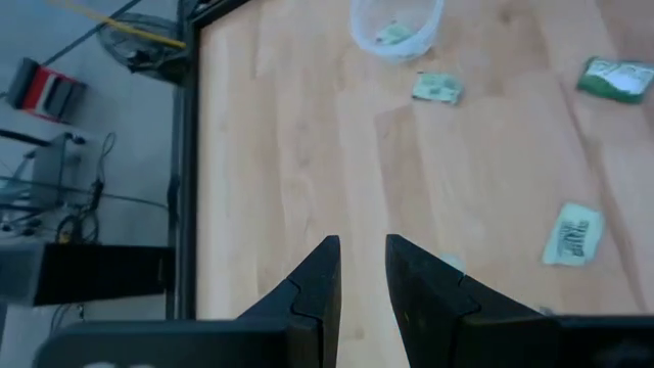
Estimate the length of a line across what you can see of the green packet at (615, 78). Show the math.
Physical size ≈ 3.3 cm
Edges: (611, 98), (620, 61)
Size in the image = √((620 - 611)² + (98 - 61)²) = 38 px
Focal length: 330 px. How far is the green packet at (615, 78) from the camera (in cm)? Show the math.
Distance = focal length · physical size / size in the image = 330 · 3.3 / 38 = 28.7 cm
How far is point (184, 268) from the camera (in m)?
0.49
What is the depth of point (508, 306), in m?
0.06
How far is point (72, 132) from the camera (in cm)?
274.2
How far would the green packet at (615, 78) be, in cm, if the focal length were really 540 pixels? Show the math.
Distance = focal length · physical size / size in the image = 540 · 3.3 / 38 = 46.9 cm
